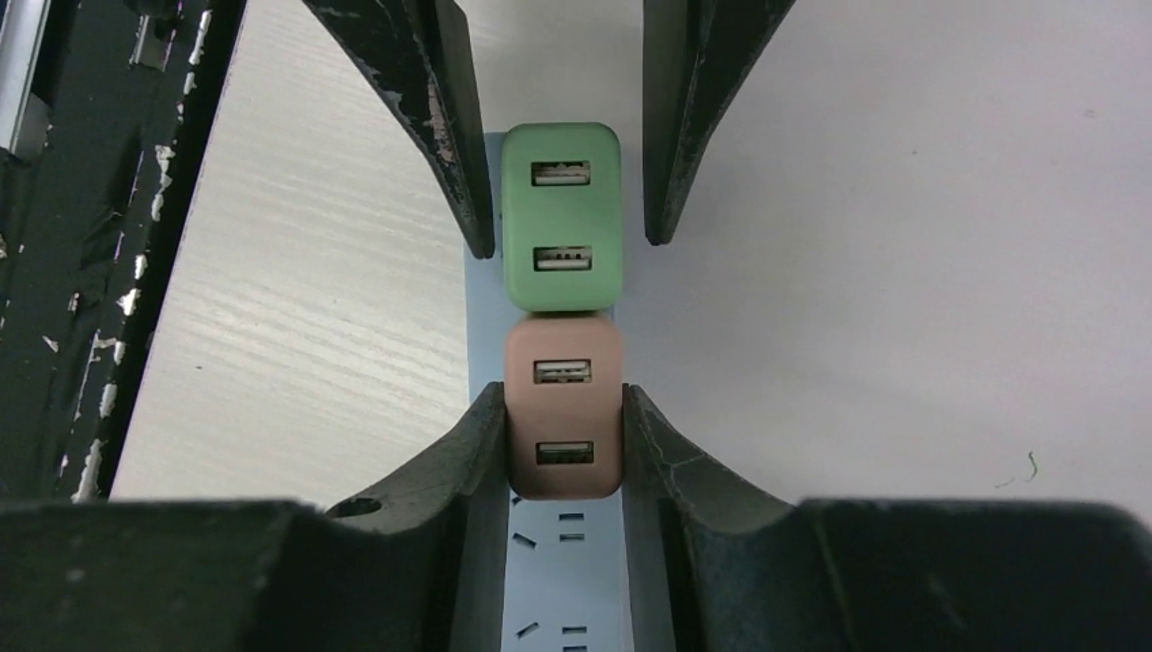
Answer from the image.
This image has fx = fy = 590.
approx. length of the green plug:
3.9 centimetres.
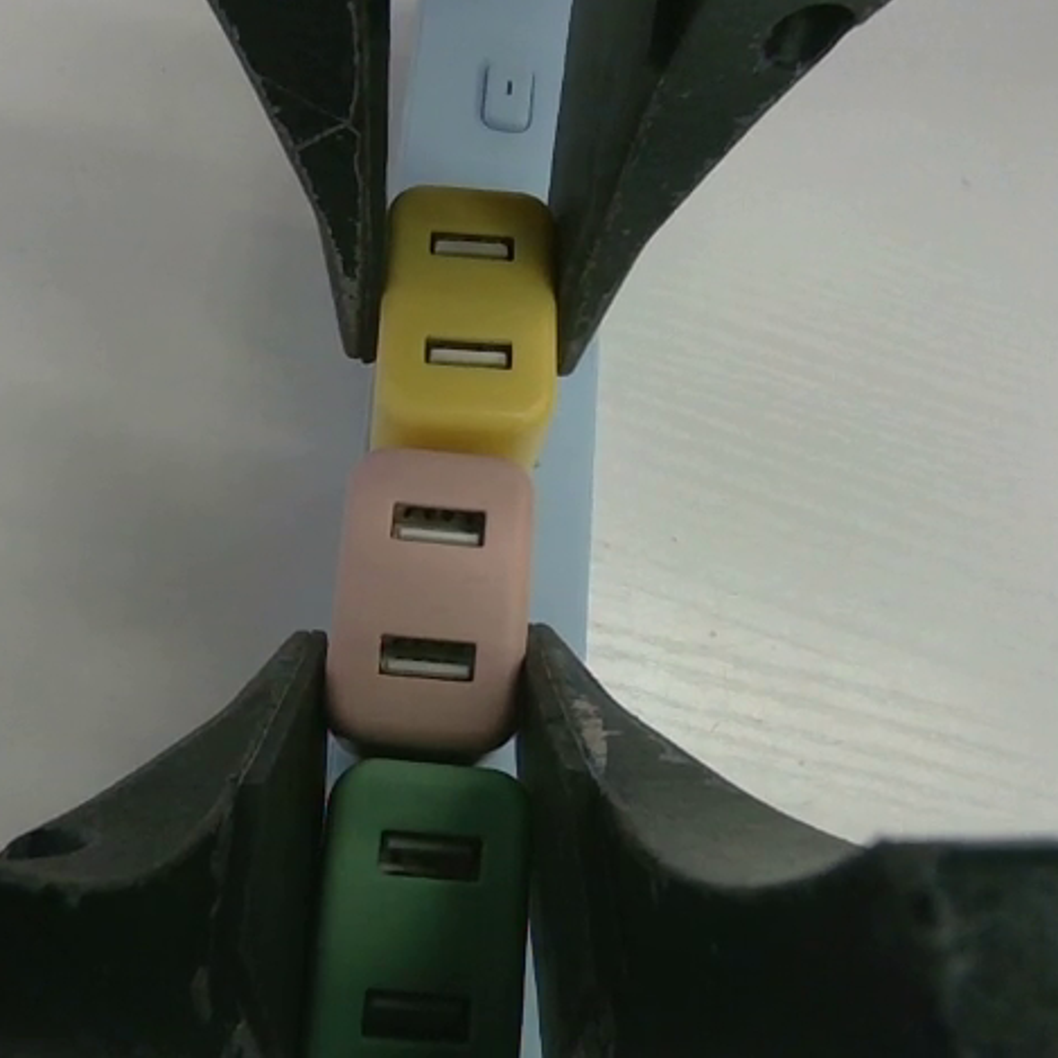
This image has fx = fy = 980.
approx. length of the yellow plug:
3.9 centimetres.
